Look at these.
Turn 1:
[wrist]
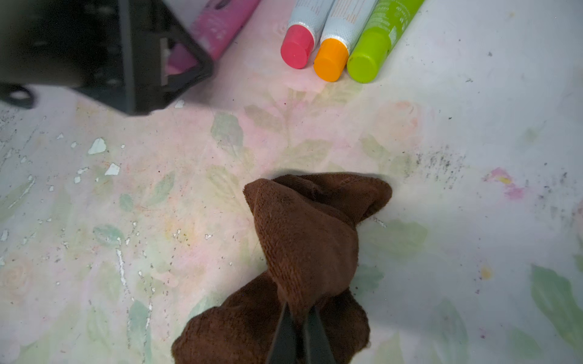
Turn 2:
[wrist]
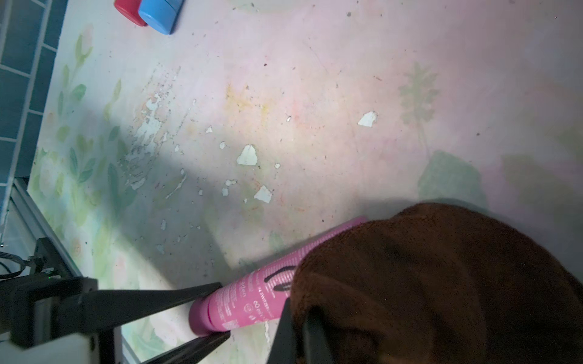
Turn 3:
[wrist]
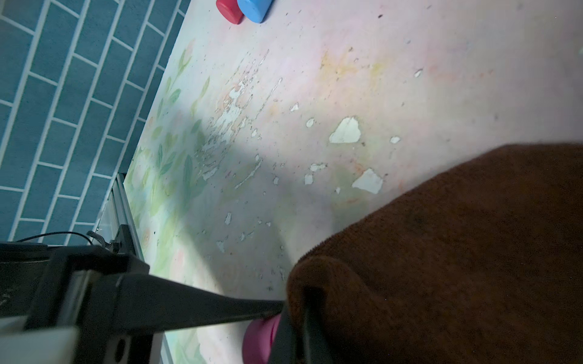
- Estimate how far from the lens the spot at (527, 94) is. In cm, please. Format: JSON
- {"result_cm": 8.3}
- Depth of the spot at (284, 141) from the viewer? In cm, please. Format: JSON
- {"result_cm": 16.4}
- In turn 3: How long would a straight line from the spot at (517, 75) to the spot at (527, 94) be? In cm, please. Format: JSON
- {"result_cm": 0.9}
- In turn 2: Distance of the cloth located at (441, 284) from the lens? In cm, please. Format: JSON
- {"result_cm": 9.8}
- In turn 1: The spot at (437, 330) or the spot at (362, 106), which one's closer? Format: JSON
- {"result": "spot at (437, 330)"}
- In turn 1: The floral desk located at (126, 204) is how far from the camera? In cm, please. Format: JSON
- {"result_cm": 20.6}
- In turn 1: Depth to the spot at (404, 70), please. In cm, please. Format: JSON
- {"result_cm": 19.5}
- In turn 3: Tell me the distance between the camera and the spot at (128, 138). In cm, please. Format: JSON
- {"result_cm": 50.5}
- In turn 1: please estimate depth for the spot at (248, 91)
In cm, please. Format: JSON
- {"result_cm": 21.5}
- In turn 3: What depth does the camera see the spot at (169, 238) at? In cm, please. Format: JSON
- {"result_cm": 26.1}
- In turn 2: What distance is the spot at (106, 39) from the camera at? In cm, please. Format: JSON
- {"result_cm": 30.5}
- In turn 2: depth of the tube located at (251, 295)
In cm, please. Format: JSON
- {"result_cm": 13.7}
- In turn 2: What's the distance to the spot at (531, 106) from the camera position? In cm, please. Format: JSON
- {"result_cm": 10.6}
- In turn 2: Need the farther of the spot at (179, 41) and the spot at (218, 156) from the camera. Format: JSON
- {"result": "spot at (179, 41)"}
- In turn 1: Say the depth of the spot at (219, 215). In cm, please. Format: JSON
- {"result_cm": 19.0}
